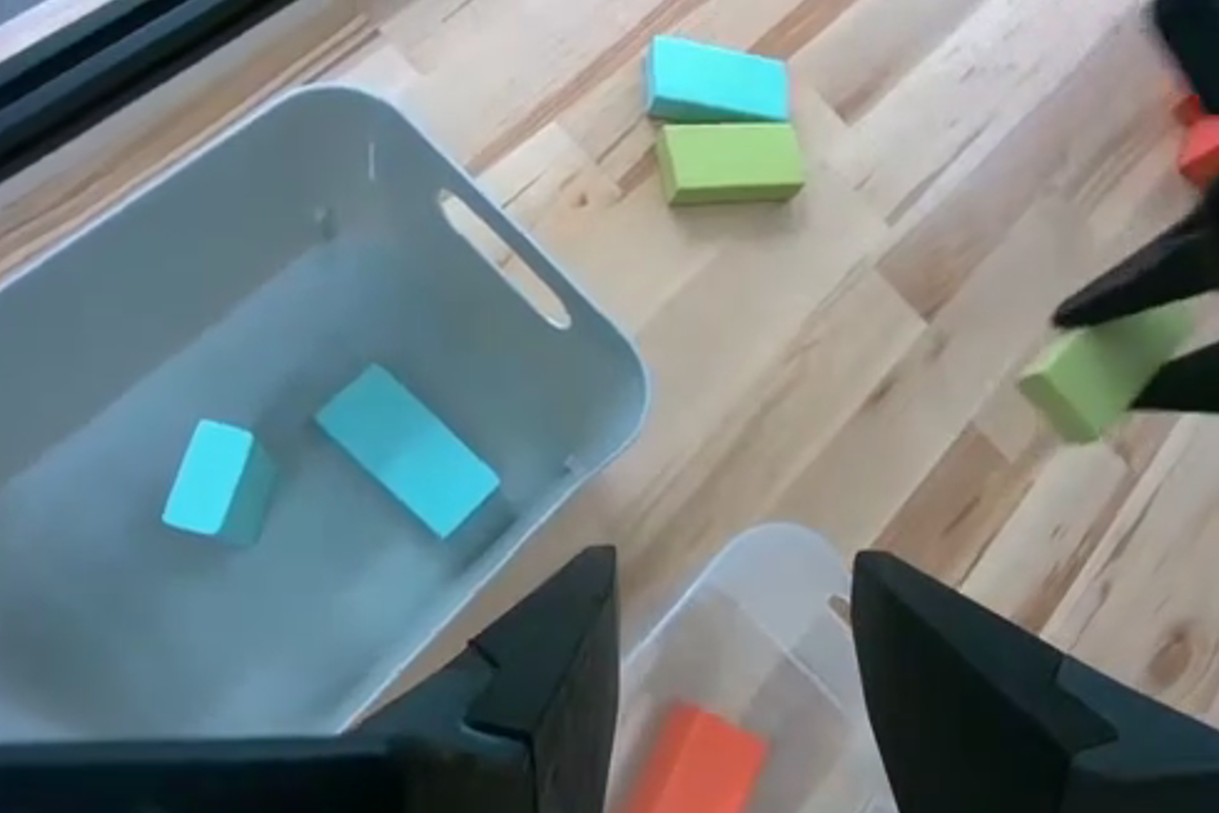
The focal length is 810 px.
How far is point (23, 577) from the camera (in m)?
0.251
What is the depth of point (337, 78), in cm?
31.3
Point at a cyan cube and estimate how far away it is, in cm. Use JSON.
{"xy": [218, 502], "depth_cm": 22.1}
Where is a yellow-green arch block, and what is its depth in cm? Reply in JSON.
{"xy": [1088, 377], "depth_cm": 25.8}
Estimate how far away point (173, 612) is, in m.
0.263
